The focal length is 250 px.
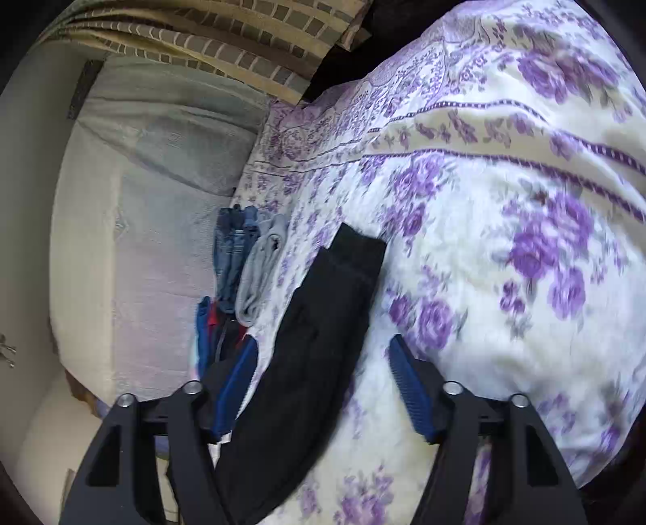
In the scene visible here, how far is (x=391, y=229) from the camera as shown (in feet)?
0.50

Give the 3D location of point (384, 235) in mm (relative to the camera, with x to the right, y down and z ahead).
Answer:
(39, -26, 160)

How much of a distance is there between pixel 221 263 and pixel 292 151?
1.281 ft

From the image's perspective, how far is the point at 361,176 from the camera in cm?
24.1

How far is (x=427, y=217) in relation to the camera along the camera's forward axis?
0.12 metres

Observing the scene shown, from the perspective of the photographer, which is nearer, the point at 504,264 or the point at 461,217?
the point at 504,264

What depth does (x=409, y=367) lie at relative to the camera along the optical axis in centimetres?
8.8

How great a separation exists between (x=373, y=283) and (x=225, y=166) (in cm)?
85.4

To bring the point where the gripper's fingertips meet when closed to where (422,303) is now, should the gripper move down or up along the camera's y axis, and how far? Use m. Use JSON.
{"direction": "up", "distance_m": 0.023}

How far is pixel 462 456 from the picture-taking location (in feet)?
0.14

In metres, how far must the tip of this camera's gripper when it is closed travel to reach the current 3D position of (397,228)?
0.08

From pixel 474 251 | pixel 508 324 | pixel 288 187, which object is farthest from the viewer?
pixel 288 187

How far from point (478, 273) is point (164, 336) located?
4.229 feet

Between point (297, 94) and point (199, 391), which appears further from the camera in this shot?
point (297, 94)

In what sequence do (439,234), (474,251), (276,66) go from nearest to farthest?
(474,251) < (439,234) < (276,66)

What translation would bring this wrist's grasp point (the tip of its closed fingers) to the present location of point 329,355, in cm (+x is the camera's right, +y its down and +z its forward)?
(0.2, 1.2, 1.5)

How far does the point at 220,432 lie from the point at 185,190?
939 mm

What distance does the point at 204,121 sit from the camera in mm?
710

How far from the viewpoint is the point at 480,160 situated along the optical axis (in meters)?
0.10

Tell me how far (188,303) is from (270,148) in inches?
29.69

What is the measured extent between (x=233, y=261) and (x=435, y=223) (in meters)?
0.47

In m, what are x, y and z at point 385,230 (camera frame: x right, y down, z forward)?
(0.041, -0.030, 0.161)

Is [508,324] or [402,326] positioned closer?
[508,324]

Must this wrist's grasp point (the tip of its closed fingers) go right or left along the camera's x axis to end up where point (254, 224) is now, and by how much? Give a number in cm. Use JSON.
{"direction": "left", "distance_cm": 15.1}

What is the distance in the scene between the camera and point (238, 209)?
0.52m

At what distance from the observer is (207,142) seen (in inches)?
29.02

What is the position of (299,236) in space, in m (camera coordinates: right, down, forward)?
(-0.042, -0.065, 0.410)
